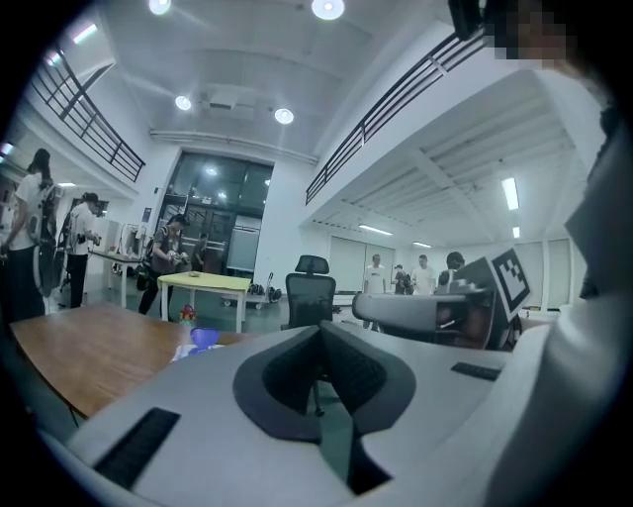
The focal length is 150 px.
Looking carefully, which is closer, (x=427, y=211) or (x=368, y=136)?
(x=368, y=136)

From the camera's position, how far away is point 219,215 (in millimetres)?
3921

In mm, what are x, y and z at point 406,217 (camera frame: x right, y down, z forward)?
(2167, -842, 3221)

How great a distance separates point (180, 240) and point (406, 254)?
8.544m

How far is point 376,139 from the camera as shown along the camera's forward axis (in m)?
1.517

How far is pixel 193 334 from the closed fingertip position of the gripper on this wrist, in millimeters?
553

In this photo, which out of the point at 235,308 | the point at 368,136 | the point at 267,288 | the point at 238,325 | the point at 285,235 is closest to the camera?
the point at 238,325

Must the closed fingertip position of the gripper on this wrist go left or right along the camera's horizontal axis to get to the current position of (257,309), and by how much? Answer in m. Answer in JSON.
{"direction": "left", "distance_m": 1.249}

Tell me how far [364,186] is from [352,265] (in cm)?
355.7

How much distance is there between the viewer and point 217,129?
320.3 cm

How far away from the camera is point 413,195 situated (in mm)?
2261

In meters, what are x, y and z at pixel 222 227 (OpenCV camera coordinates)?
(-2.802, -0.742, 3.951)

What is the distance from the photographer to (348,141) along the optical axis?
2.428 meters

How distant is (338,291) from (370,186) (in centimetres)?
364.1

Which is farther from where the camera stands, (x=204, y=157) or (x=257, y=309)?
(x=204, y=157)

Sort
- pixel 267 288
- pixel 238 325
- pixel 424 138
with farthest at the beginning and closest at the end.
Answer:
pixel 267 288 > pixel 238 325 > pixel 424 138

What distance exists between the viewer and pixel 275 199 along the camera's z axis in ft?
14.019

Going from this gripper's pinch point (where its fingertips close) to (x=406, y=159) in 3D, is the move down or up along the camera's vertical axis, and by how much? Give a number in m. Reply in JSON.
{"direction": "up", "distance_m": 1.116}

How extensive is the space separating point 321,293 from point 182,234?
4586mm

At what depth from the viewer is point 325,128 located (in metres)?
3.332

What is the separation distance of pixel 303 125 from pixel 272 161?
151.3cm

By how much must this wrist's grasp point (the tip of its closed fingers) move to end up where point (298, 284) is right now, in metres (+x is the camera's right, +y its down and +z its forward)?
(-0.169, 0.227, 1.158)

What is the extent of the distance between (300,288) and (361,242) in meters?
4.624

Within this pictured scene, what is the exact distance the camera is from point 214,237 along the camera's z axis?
3849 mm

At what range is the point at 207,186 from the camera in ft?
12.268

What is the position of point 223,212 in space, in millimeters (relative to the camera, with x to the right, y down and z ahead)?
(-2809, -1198, 3964)

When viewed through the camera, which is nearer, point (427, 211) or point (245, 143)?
point (427, 211)
